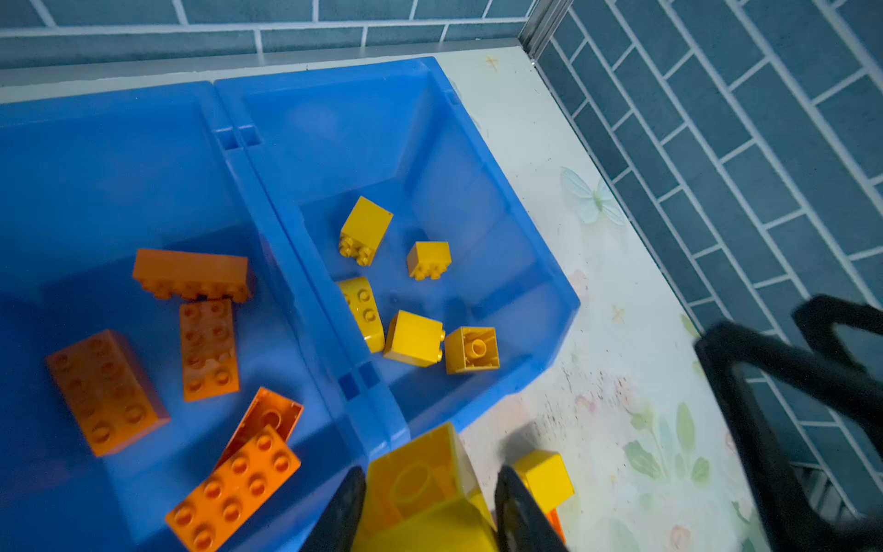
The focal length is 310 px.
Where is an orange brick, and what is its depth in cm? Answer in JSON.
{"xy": [96, 370], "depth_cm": 18.6}
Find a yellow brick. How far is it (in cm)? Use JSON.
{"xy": [366, 225], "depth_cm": 25.8}
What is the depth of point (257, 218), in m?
0.158
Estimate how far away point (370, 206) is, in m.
0.264
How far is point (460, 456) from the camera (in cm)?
8.0
